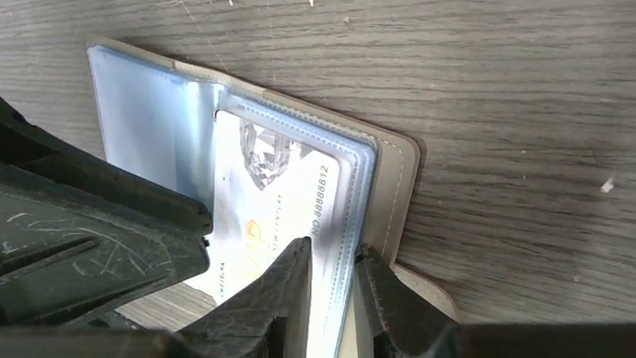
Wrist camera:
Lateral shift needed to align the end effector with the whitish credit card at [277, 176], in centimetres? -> 1.8 centimetres to the left
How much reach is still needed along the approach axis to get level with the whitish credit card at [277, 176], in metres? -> 0.022 metres
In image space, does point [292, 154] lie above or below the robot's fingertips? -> above
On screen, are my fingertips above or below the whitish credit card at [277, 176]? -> below
